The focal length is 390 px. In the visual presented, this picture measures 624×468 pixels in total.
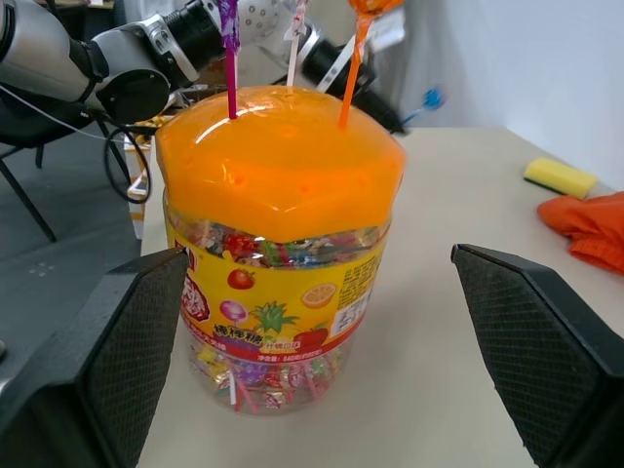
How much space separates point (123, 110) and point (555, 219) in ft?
1.803

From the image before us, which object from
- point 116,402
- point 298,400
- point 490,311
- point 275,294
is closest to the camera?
point 116,402

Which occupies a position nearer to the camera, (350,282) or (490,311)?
(490,311)

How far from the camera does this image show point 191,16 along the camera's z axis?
338 millimetres

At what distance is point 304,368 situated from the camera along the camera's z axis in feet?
0.826

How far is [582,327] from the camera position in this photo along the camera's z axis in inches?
2.45

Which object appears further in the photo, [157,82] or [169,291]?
[157,82]

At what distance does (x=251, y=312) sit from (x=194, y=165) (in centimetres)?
8.1

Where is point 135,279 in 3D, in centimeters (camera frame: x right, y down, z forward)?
(-3.3, 0.9, 7.3)

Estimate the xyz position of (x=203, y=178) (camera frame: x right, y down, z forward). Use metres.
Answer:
(-0.047, -0.024, 0.175)

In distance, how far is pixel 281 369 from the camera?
242 mm

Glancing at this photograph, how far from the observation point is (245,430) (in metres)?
0.285

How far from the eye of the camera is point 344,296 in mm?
216

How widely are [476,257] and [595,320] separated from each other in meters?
0.032

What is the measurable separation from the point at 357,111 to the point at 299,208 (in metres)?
0.088

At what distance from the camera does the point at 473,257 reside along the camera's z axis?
3.77 inches

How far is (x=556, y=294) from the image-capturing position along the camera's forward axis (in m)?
0.069

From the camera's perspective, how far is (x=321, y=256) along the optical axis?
0.629ft

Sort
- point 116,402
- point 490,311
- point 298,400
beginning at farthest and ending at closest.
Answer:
point 298,400 > point 490,311 > point 116,402

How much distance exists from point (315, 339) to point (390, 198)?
9.4cm

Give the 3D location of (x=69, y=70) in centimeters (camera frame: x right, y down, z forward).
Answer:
(-18.5, -12.5, 29.8)

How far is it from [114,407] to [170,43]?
1.144ft

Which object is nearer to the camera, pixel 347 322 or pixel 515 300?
pixel 515 300
